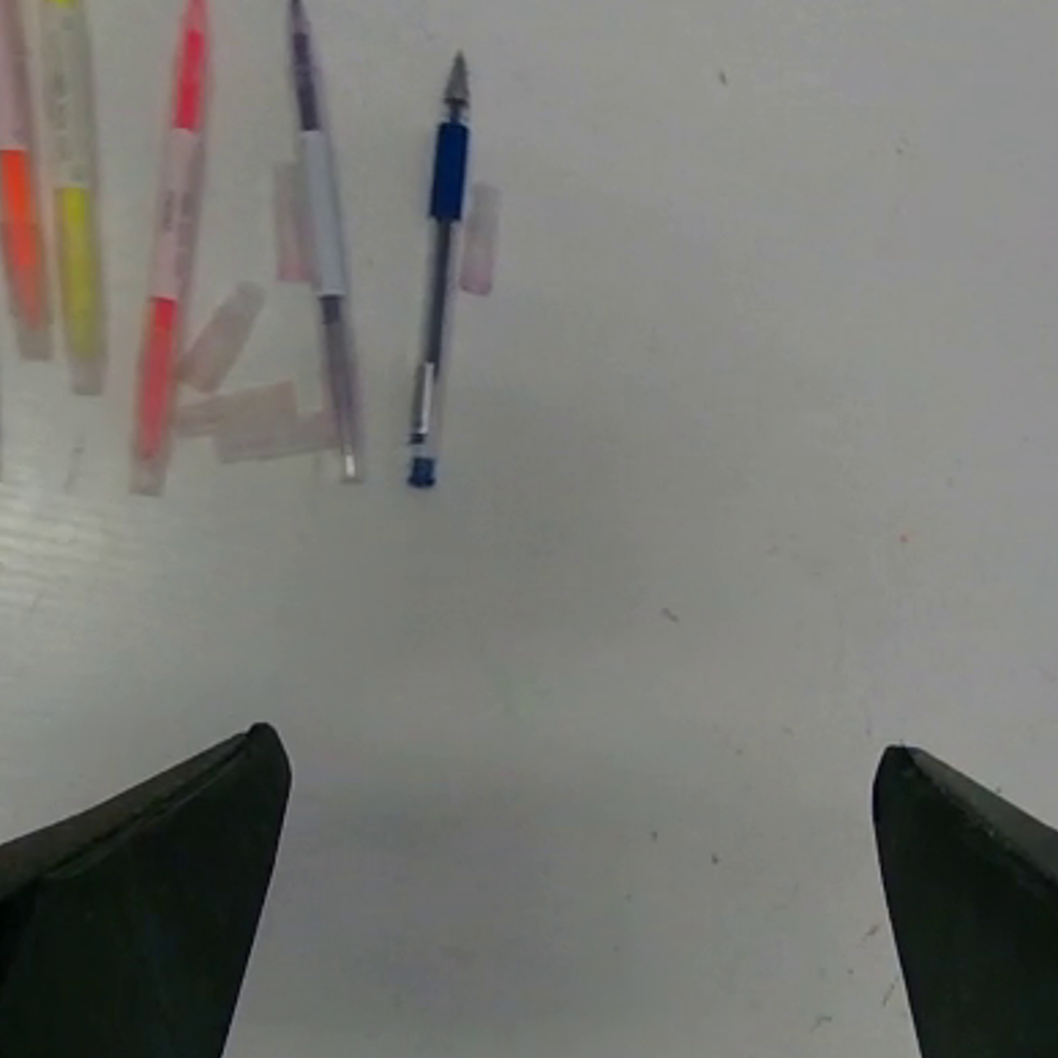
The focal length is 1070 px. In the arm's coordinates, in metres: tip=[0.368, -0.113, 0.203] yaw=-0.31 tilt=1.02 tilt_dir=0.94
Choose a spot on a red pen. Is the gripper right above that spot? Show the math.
Red pen: pixel (184, 140)
Going straight down, the gripper lands at: (315, 726)
Gap right in the image ≈ -0.043 m
Gap up in the image ≈ 0.165 m
Image right, in the arm's axes = (cos(yaw), sin(yaw)) = (cos(-0.31), sin(-0.31)) = (0.952, -0.305)
Image up, in the arm's axes = (-sin(yaw), cos(yaw)) = (0.305, 0.952)
Move = gap right × image right + gap up × image up = -0.043 × (0.952, -0.305) + 0.165 × (0.305, 0.952) = (0.009, 0.170) m
Target = tip + move = (0.368, -0.113) + (0.009, 0.170) = (0.377, 0.057) m
Length of the move = √(0.009² + 0.170²) = 0.170 m
Lined up (within 0.02 m)? 0.170 ≥ 0.02, so no
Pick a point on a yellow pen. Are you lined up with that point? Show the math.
Yellow pen: pixel (69, 110)
Going straight down, the gripper lands at: (315, 726)
Gap right in the image ≈ -0.072 m
Gap up in the image ≈ 0.167 m
Image right, in the arm's axes = (cos(yaw), sin(yaw)) = (cos(-0.31), sin(-0.31)) = (0.952, -0.305)
Image up, in the arm's axes = (-sin(yaw), cos(yaw)) = (0.305, 0.952)
Move = gap right × image right + gap up × image up = -0.072 × (0.952, -0.305) + 0.167 × (0.305, 0.952) = (-0.018, 0.181) m
Target = tip + move = (0.368, -0.113) + (-0.018, 0.181) = (0.350, 0.068) m
Length of the move = √((-0.018)² + 0.181²) = 0.182 m
Lined up (within 0.02 m)? 0.182 ≥ 0.02, so no
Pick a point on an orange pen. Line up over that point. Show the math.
Orange pen: pixel (4, 64)
Going straight down, the gripper lands at: (315, 726)
Gap right in the image ≈ -0.088 m
Gap up in the image ≈ 0.174 m
Image right, in the arm's axes = (cos(yaw), sin(yaw)) = (cos(-0.31), sin(-0.31)) = (0.952, -0.305)
Image up, in the arm's axes = (-sin(yaw), cos(yaw)) = (0.305, 0.952)
Move = gap right × image right + gap up × image up = -0.088 × (0.952, -0.305) + 0.174 × (0.305, 0.952) = (-0.031, 0.192) m
Target = tip + move = (0.368, -0.113) + (-0.031, 0.192) = (0.337, 0.079) m
Length of the move = √((-0.031)² + 0.192²) = 0.194 m
Lined up before moving (within 0.02 m)? 0.194 ≥ 0.02, so no
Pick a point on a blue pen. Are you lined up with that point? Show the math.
Blue pen: pixel (451, 137)
Going straight down, the gripper lands at: (315, 726)
Gap right in the image ≈ 0.033 m
Gap up in the image ≈ 0.184 m
Image right, in the arm's axes = (cos(yaw), sin(yaw)) = (cos(-0.31), sin(-0.31)) = (0.952, -0.305)
Image up, in the arm's axes = (-sin(yaw), cos(yaw)) = (0.305, 0.952)
Move = gap right × image right + gap up × image up = 0.033 × (0.952, -0.305) + 0.184 × (0.305, 0.952) = (0.088, 0.165) m
Target = tip + move = (0.368, -0.113) + (0.088, 0.165) = (0.456, 0.052) m
Length of the move = √(0.088² + 0.165²) = 0.187 m
Lined up (within 0.02 m)? 0.187 ≥ 0.02, so no
